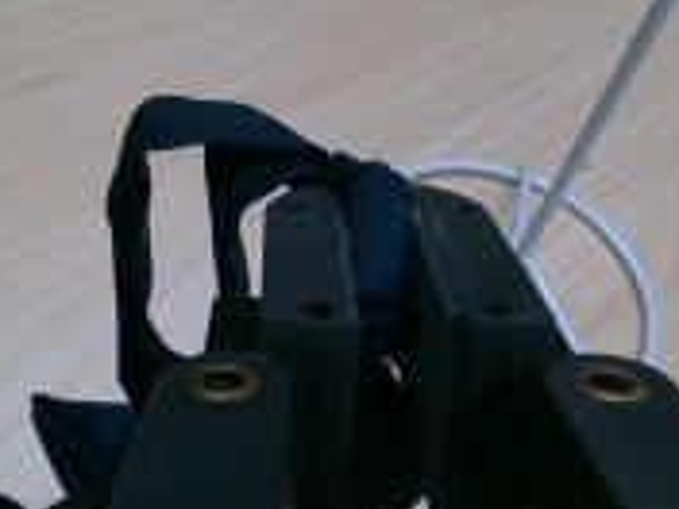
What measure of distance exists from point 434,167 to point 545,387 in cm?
30.9

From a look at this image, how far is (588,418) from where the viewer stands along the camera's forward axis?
0.071m

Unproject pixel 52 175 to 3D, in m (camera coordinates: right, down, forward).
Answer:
(-0.120, -0.033, 0.344)

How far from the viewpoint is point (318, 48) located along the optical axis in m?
0.420

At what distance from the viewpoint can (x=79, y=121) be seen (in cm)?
36.4

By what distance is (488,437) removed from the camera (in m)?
0.084

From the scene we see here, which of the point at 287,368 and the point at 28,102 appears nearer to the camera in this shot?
the point at 287,368

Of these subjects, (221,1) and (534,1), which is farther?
(534,1)

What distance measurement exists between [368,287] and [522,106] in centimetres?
34.2

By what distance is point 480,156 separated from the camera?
1.300 feet

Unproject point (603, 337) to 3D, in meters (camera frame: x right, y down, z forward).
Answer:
(0.108, 0.034, 0.347)

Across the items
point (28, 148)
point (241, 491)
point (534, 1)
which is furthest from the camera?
point (534, 1)

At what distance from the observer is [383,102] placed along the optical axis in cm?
40.6

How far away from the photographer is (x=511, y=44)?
45.0 centimetres

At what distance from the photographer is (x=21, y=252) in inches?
12.61

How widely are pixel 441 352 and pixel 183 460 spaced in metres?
0.032

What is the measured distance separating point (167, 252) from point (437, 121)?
15.0 centimetres

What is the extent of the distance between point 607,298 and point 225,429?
31.5 centimetres

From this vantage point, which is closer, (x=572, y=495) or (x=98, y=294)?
(x=572, y=495)

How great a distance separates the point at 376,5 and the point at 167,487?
41.6cm

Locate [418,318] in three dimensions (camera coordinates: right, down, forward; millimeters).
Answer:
(9, 8, 99)

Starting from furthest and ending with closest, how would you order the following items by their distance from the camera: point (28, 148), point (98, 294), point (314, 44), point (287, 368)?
point (314, 44)
point (28, 148)
point (98, 294)
point (287, 368)

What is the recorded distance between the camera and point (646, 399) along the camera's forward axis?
74 millimetres
